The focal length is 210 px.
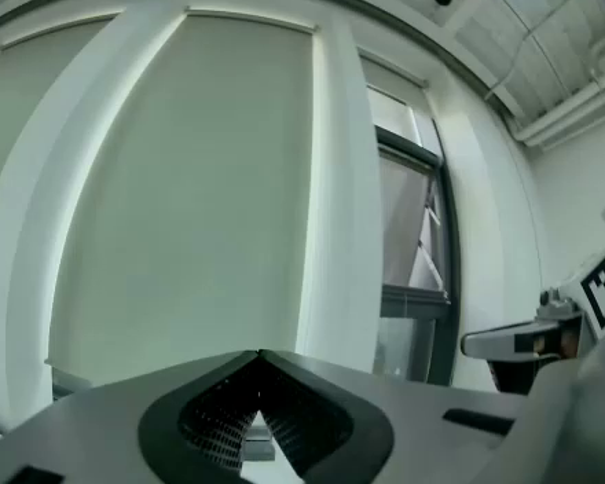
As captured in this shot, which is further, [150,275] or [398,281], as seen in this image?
[398,281]

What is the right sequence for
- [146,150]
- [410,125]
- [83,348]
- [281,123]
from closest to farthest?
[83,348] < [146,150] < [281,123] < [410,125]

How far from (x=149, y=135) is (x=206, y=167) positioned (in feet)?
0.86

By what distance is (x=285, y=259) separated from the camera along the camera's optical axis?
2.120 ft

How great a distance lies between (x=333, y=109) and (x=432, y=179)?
101.0 centimetres

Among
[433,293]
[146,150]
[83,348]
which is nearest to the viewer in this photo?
[83,348]

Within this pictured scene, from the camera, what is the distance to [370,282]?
1.673 feet

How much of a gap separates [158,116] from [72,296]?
2.322 feet

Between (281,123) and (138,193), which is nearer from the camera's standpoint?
(138,193)

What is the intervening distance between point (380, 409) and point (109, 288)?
704 millimetres

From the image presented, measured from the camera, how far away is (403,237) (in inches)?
49.51

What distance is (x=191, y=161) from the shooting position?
0.60 m

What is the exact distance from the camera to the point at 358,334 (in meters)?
0.47

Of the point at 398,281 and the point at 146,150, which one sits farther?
the point at 398,281

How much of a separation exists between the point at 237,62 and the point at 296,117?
1.393 feet

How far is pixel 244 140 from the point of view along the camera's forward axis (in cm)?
68.7

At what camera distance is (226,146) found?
65.8 centimetres

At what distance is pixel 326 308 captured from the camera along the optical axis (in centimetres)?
55.2

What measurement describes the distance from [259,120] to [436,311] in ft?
4.29

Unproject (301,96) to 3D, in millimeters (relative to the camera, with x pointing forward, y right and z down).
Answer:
(832, 19, -643)

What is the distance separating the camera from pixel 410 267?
1.24 meters

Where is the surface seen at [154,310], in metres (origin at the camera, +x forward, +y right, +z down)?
(0.477, -0.415, 0.196)

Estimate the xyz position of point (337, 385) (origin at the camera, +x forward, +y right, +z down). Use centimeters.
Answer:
(7.2, 1.6, 5.5)
